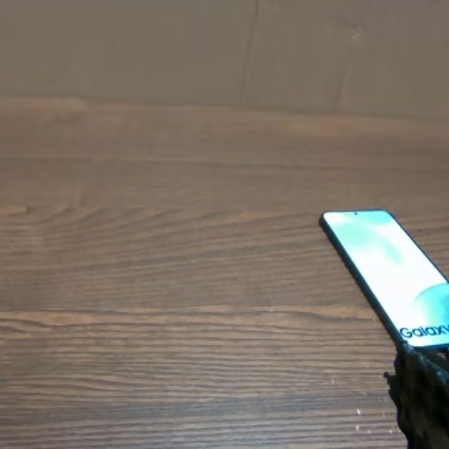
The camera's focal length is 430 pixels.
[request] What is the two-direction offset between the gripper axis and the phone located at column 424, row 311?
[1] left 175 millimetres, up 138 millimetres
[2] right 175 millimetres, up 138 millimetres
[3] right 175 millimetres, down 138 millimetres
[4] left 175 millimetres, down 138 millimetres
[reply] 3
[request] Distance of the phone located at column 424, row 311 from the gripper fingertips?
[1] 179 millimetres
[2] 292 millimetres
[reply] 2
